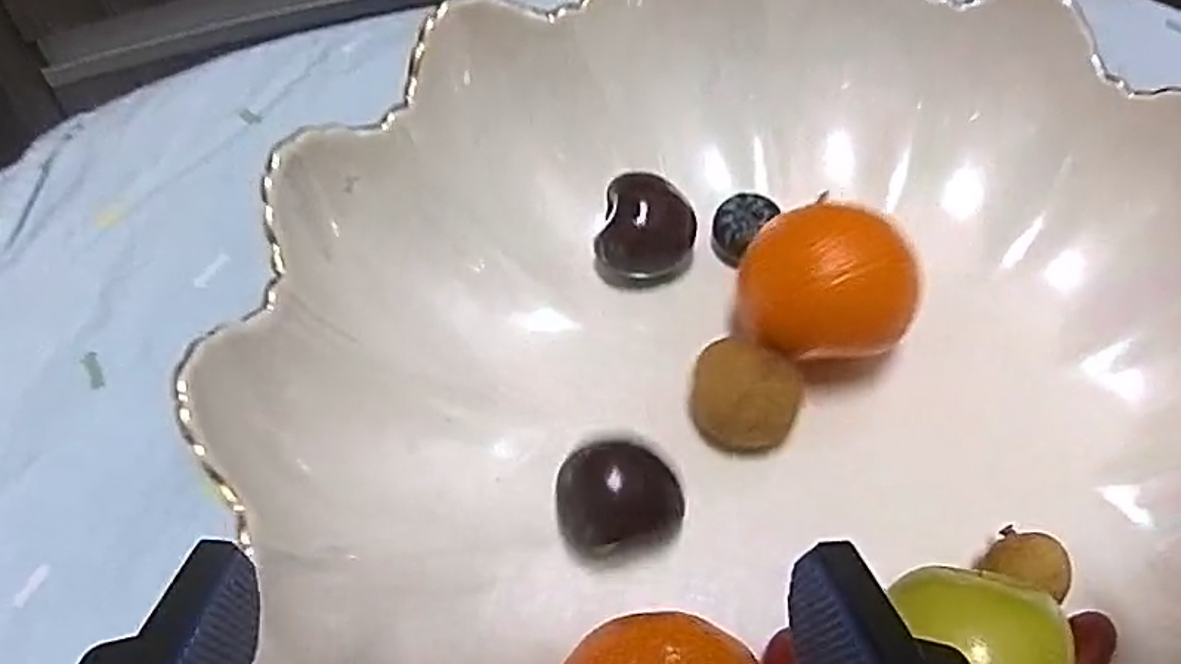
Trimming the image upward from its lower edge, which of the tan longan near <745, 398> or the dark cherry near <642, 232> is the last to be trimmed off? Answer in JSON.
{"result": "the dark cherry"}

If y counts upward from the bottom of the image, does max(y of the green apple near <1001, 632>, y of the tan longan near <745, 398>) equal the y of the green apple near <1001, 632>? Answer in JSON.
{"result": "no"}

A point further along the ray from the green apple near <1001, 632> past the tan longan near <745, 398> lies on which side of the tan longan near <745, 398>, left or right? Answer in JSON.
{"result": "left"}

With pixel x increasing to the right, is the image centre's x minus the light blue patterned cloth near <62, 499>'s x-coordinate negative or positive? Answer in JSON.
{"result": "positive"}

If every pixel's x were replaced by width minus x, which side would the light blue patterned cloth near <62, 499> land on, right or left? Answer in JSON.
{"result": "right"}

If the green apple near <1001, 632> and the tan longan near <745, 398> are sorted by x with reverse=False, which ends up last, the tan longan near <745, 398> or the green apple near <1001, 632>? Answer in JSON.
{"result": "the green apple"}

